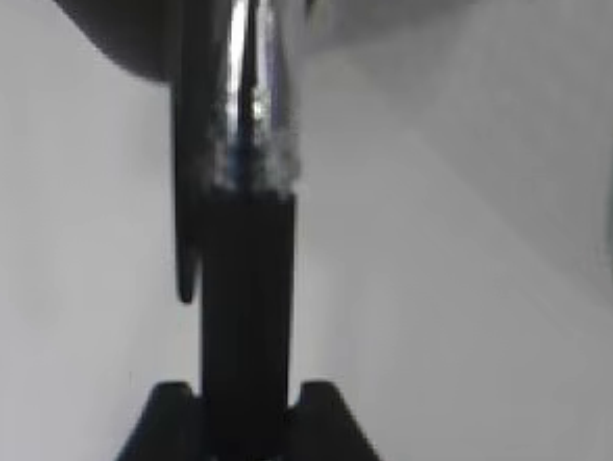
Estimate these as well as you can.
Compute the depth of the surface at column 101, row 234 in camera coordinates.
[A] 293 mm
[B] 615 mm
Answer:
A
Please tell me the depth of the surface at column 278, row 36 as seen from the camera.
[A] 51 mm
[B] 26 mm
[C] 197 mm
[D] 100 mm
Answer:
D
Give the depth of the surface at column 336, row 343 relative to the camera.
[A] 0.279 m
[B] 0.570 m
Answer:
A
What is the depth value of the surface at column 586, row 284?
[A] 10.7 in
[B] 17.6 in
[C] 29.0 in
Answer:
A
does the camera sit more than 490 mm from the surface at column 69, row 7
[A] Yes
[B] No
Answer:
B
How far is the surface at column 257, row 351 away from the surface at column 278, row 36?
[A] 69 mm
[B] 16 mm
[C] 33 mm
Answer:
C
